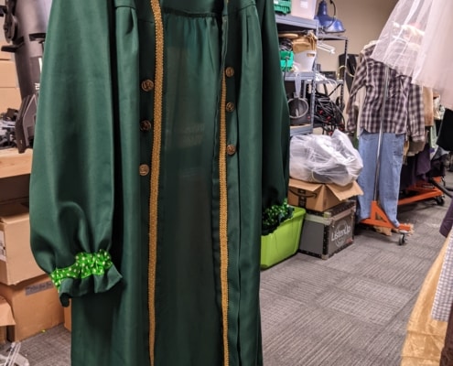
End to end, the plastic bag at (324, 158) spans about 48cm.
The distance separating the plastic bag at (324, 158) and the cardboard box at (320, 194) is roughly 24cm.
